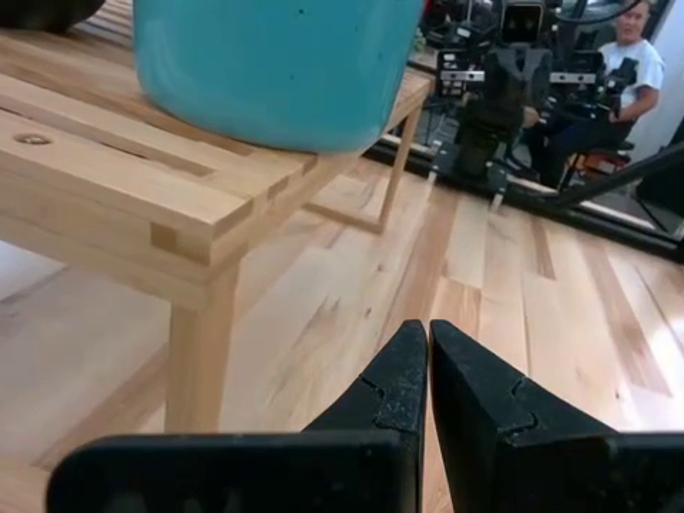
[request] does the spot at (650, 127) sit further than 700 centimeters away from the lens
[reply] no
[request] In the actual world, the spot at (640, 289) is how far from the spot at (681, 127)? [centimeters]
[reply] approx. 519.1 centimeters
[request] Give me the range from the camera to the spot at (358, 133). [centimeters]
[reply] approx. 16.5 centimeters
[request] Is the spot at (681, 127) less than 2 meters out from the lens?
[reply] no
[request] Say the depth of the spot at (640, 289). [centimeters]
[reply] approx. 59.3 centimeters
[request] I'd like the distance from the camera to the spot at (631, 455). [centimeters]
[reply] approx. 3.3 centimeters
